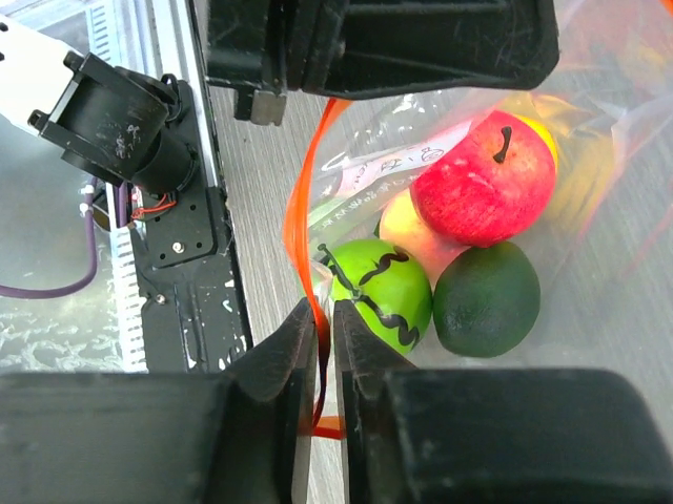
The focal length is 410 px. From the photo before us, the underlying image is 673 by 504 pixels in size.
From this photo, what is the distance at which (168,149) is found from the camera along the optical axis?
0.374 metres

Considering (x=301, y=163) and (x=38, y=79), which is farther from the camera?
(x=301, y=163)

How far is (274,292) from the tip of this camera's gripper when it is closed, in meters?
0.240

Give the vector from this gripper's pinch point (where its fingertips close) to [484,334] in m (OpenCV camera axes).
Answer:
(0.091, 0.027, 0.090)

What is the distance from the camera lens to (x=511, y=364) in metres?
0.328

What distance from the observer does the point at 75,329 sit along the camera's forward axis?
422 millimetres

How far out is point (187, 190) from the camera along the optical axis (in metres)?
0.411

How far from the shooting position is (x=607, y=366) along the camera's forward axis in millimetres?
312

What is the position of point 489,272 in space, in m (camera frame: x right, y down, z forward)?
(0.094, 0.009, 0.245)

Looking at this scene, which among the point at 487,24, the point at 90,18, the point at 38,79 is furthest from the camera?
the point at 90,18

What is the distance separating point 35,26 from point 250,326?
0.485 m

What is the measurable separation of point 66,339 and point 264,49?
450 millimetres

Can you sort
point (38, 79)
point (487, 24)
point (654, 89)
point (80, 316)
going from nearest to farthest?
point (487, 24) → point (38, 79) → point (654, 89) → point (80, 316)

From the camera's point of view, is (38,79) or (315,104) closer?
(38,79)

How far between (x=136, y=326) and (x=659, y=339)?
451 mm

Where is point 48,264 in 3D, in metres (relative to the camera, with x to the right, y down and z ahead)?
(-0.308, 0.008, 0.446)

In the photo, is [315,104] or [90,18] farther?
[90,18]

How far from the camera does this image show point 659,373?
303mm

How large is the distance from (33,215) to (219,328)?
0.271 meters

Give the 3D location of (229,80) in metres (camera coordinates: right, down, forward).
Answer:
(-0.019, -0.034, 0.078)

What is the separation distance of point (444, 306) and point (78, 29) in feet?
1.804

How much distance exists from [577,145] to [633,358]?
17.7cm

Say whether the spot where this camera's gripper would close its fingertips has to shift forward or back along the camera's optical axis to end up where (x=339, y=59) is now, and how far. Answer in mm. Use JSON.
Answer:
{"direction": "back", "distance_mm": 43}

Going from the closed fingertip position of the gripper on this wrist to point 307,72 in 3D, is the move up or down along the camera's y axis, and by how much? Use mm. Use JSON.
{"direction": "up", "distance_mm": 59}

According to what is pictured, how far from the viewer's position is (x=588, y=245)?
33.1 cm

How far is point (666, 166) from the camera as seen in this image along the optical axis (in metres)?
0.330

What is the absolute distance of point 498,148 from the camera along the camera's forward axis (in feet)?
0.748
